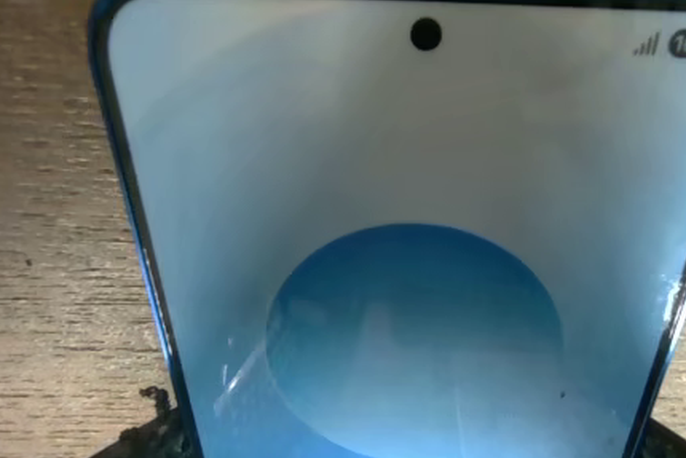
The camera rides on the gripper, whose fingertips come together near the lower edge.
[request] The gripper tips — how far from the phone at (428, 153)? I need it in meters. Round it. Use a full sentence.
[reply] Measured at the fingertips, my distance to the phone at (428, 153) is 0.06 m.
